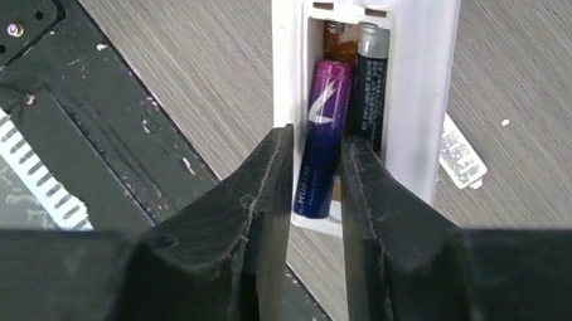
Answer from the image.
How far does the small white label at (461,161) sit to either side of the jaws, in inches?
right: 3.8
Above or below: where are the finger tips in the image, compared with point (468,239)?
above
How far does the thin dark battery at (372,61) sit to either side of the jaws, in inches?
right: 0.6
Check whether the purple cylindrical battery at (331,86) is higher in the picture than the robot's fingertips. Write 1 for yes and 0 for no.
1
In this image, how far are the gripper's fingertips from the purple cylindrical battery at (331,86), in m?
0.018
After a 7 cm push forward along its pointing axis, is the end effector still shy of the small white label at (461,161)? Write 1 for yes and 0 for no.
1
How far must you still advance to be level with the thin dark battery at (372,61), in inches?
0.4
